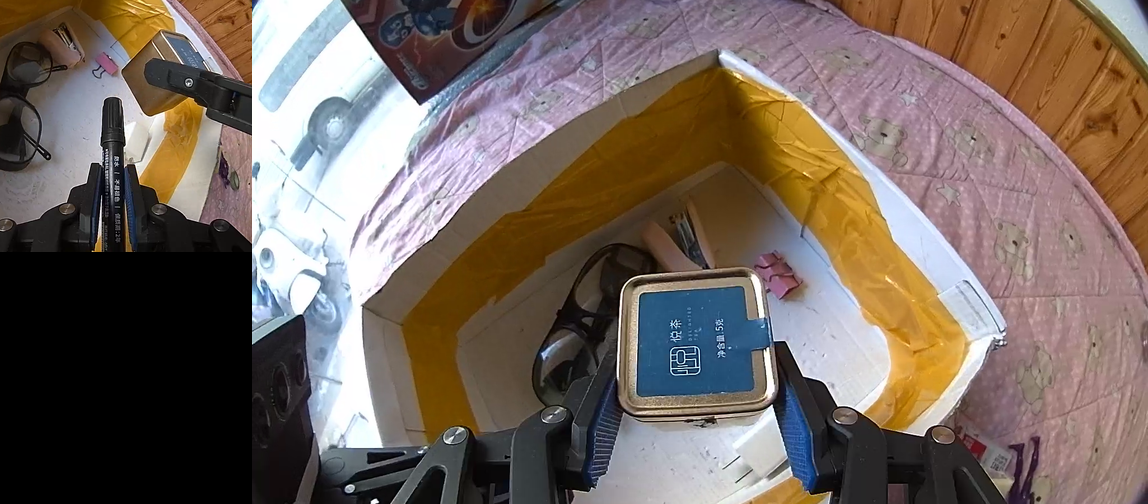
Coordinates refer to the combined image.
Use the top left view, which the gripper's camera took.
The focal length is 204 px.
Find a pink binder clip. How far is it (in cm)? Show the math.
Location: (104, 63)
Endpoints: (95, 59), (110, 74)
Span in pixels = sqrt((110 - 95)**2 + (74 - 59)**2) = 21 px
Real span ~ 3.0 cm
Depth = focal length * real span / span in pixels = 204 * 3.0 / 21 = 29.1 cm
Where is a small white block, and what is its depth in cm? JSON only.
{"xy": [137, 136], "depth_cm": 25.4}
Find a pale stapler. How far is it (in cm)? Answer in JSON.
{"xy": [63, 48], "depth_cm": 22.8}
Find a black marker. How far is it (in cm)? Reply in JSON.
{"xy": [112, 157], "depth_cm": 11.9}
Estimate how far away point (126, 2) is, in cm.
24.0
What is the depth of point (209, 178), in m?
0.145
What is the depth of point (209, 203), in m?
0.333
